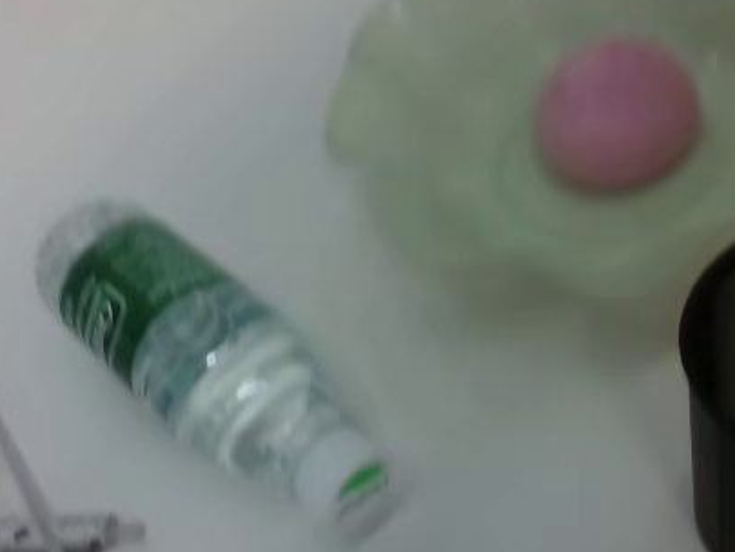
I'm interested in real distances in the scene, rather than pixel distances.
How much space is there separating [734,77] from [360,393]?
209mm

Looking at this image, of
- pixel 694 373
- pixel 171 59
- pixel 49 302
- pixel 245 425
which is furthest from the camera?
pixel 171 59

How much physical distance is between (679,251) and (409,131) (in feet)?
0.40

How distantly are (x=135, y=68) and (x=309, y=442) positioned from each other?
1.011 feet

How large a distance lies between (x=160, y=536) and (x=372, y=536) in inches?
3.25

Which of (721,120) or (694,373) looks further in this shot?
(721,120)

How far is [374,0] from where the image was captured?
59.0 centimetres

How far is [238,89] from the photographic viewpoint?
0.57 metres

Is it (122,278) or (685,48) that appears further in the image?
(685,48)

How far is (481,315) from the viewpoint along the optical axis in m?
0.44

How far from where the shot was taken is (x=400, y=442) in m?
0.41

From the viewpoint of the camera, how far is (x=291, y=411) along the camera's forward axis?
0.38 meters

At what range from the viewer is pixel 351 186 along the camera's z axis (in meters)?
0.50

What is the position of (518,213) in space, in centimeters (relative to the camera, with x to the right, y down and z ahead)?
(6.3, -2.6, 46.2)

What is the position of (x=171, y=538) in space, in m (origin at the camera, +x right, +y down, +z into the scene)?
(-0.073, 0.098, 0.409)

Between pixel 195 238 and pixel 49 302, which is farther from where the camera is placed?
pixel 195 238

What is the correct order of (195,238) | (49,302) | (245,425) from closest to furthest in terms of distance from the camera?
(245,425), (49,302), (195,238)

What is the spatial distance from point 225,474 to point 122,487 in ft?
0.14

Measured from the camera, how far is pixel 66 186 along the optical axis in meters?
0.55

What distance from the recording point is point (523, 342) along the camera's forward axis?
42.6 centimetres

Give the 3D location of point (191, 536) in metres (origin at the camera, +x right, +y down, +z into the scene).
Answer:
(-0.066, 0.097, 0.407)

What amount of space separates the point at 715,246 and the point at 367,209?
0.15 m

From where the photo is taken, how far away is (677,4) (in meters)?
0.49
